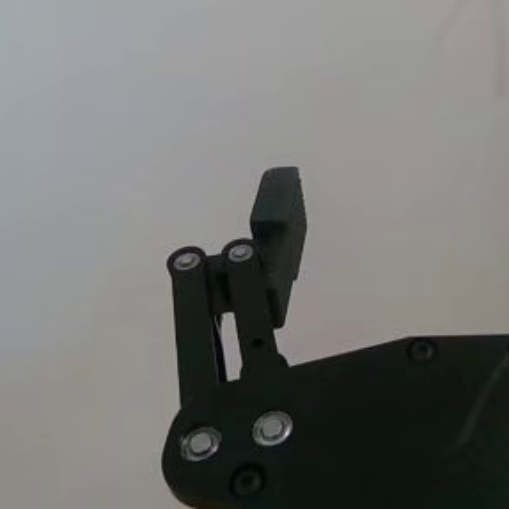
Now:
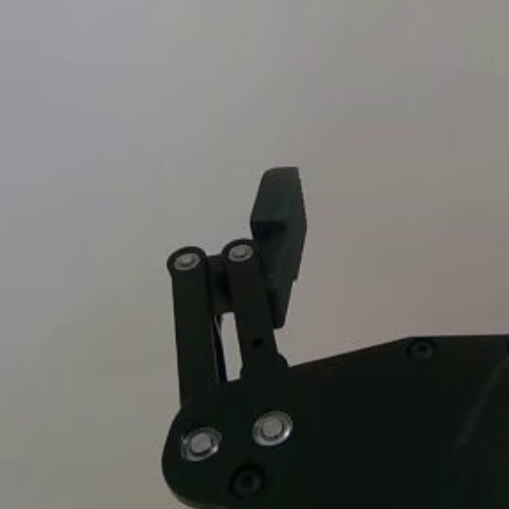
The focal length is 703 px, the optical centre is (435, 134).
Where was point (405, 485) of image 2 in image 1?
on the gripper
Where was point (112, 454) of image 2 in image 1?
out of view
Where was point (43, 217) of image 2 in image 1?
out of view
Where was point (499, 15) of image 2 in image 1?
[321, 1]
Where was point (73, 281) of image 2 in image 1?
out of view
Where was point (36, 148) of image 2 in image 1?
out of view
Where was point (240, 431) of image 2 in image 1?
on the gripper
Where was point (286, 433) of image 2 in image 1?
on the gripper
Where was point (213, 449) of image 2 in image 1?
on the gripper
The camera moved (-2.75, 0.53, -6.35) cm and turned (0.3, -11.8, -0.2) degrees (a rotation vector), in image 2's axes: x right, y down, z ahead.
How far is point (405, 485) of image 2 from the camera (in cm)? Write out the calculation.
In image 1: it moves with the camera, so can't triangulate
Depth ≈ 9.3 cm
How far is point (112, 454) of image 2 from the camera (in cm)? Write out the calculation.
In image 1: out of view, so can't triangulate
Depth ≈ 42.2 cm
